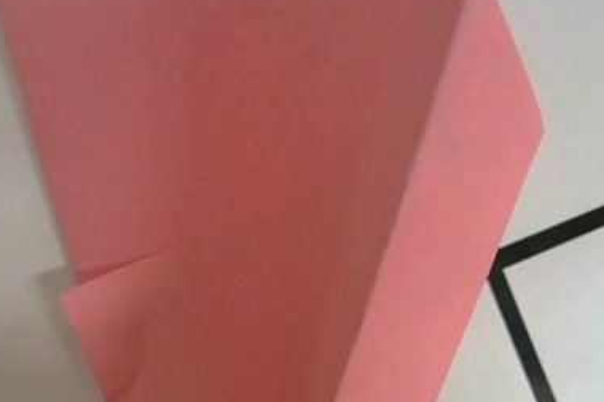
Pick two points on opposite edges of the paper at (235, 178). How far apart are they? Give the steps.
Real span ≈ 9.1 cm
Edge pixels: (51, 193), (529, 156)
Span in pixels = √((529 − 51)² + (193 − 156)²) = 479 px
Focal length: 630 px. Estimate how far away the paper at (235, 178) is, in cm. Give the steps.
Depth = focal length × real span ÷ span in pixels = 630 × 9.1 ÷ 479 = 12.0 cm
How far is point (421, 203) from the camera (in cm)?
11.9
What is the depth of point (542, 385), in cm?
12.0
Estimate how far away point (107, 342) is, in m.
0.11
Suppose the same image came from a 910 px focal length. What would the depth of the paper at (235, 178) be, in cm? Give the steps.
Depth = focal length × real span ÷ span in pixels = 910 × 9.1 ÷ 479 = 17.3 cm
